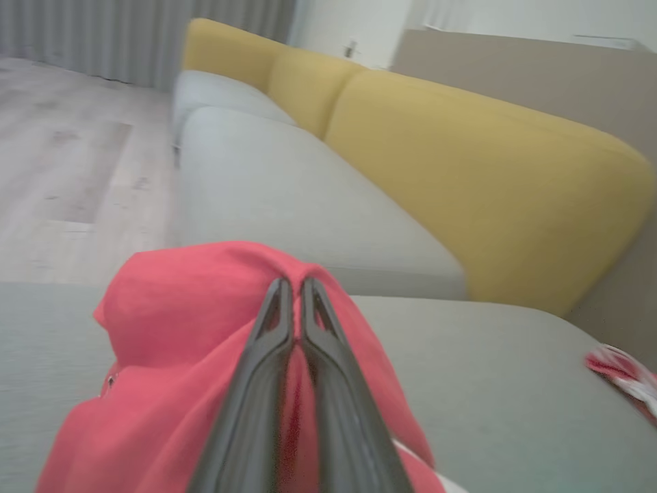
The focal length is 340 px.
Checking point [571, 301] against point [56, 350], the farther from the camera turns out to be point [571, 301].
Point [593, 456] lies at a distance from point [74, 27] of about 372.7 cm.
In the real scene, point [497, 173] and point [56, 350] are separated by 85.2 cm, point to point.
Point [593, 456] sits 32.6 cm from the camera.
